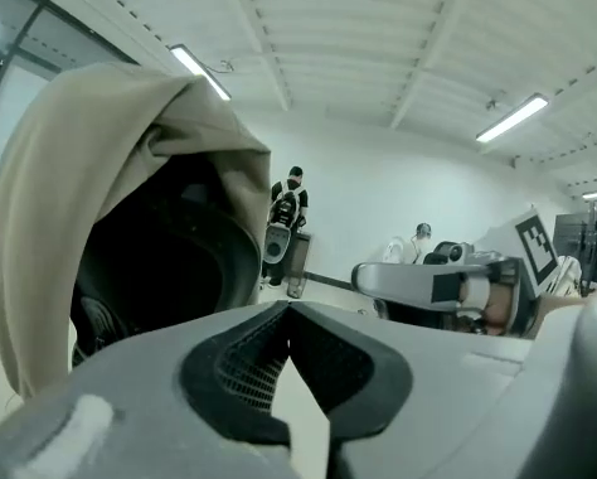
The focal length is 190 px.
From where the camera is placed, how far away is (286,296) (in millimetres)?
2271

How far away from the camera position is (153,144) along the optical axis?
11.7 centimetres

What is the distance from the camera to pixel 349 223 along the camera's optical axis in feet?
9.438

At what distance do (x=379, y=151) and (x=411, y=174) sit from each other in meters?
0.609

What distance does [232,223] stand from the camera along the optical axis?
7.07 inches

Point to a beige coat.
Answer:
(44, 207)

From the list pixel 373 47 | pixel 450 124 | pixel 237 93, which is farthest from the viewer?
pixel 237 93

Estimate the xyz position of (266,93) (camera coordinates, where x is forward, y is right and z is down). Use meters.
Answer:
(2.641, -0.526, -2.472)

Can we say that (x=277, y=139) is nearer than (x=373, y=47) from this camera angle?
No

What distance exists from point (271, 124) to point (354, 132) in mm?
1439

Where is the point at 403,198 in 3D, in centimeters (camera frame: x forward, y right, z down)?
(269.7, 162.5, -59.1)

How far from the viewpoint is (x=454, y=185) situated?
2.528m

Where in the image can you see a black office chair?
[176, 245]

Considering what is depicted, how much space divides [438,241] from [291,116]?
318.3cm

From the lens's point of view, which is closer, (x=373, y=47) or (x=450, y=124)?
(x=373, y=47)

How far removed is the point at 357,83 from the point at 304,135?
116.3cm

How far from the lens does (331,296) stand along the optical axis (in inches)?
102.80

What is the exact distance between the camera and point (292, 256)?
2600 millimetres

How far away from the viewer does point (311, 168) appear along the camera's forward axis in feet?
9.441
